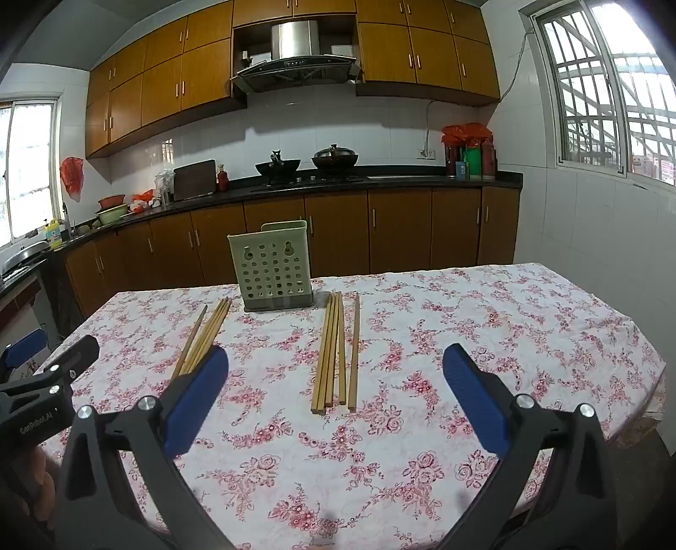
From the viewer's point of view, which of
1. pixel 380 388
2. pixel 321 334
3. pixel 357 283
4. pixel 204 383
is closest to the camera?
pixel 204 383

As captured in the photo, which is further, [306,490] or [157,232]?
[157,232]

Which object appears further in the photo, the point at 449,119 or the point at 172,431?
the point at 449,119

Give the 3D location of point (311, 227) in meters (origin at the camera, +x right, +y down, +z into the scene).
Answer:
(-0.151, -0.295, 1.569)

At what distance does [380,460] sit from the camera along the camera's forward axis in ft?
0.633

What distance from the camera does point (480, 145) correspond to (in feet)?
5.491

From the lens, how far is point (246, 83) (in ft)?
4.636

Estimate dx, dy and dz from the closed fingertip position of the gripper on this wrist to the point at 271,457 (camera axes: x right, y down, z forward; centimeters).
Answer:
(-6.3, 13.6, 6.9)

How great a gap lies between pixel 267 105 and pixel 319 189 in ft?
3.337

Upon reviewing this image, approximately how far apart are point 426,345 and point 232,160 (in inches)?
83.37

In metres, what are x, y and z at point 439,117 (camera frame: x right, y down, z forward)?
(0.885, -1.360, 1.806)

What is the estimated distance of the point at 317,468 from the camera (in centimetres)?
18.9

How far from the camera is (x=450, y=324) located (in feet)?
1.262

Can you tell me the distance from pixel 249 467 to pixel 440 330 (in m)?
0.318

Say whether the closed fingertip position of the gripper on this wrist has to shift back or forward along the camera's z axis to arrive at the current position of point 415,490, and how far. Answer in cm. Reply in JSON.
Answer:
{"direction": "forward", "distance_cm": 2.8}

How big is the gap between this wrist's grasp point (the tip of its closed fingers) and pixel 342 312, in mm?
308

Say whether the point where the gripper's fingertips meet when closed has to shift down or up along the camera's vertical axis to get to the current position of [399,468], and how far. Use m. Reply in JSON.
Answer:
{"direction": "down", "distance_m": 0.137}

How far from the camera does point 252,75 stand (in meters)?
1.285

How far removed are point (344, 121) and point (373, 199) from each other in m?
0.843

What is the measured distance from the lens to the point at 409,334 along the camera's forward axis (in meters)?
0.369

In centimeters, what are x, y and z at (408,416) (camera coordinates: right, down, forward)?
(7.5, 14.7, 23.6)

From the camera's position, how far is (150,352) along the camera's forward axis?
33.9 centimetres

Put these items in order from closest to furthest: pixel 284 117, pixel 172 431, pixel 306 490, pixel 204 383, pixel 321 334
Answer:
pixel 172 431 → pixel 204 383 → pixel 306 490 → pixel 321 334 → pixel 284 117

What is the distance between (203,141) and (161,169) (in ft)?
1.668

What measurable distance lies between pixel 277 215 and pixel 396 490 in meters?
1.534

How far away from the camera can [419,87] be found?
147.0cm

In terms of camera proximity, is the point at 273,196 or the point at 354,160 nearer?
the point at 273,196
